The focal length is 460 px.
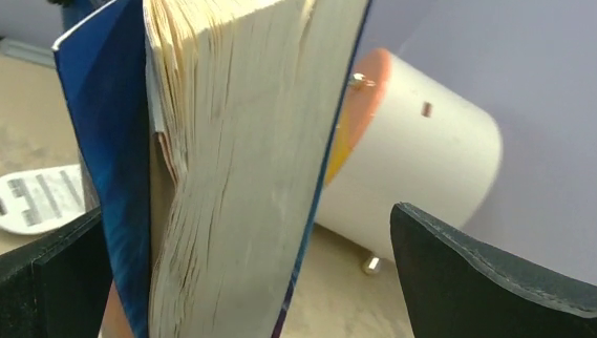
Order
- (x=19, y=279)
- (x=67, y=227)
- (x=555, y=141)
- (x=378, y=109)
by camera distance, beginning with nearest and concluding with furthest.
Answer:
(x=19, y=279) < (x=67, y=227) < (x=378, y=109) < (x=555, y=141)

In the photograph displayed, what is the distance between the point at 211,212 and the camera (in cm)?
9.6

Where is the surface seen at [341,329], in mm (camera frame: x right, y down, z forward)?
(50, 192, 555)

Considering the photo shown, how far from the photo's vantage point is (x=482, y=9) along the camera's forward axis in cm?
74.0

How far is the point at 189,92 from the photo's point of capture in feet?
0.252

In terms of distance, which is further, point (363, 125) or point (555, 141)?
point (555, 141)

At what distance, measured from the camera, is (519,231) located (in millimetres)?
619

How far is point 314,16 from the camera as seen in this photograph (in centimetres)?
8.5

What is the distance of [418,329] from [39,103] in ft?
1.941

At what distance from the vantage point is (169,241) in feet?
0.309

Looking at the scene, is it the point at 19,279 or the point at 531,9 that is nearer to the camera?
the point at 19,279

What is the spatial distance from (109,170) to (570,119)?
2.063 feet

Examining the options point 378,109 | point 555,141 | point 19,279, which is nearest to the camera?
point 19,279

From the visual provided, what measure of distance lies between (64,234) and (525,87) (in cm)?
66.6

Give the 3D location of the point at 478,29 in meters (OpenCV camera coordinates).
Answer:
(0.282, -0.219, 0.738)

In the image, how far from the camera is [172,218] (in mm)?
90

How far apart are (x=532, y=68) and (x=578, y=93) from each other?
79 mm

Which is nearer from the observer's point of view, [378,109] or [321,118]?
[321,118]

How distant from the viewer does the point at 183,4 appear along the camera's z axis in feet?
0.253

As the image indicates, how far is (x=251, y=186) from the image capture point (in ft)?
0.325

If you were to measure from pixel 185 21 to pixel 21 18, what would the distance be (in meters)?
0.749

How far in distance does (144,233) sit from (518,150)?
635mm

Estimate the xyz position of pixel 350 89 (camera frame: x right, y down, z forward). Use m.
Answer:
(0.066, -0.102, 0.593)
